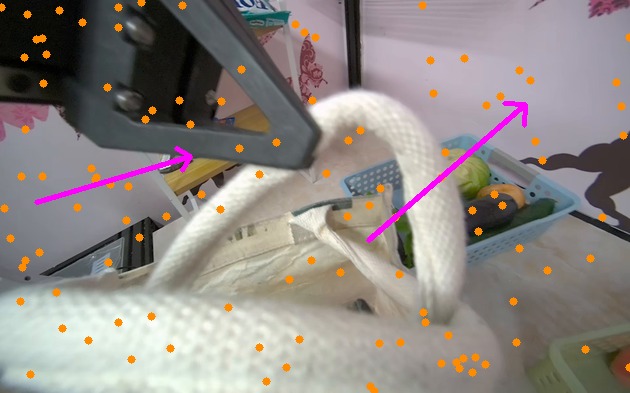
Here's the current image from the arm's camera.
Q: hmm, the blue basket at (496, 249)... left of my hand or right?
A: right
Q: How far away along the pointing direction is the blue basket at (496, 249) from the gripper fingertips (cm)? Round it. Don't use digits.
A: nineteen centimetres
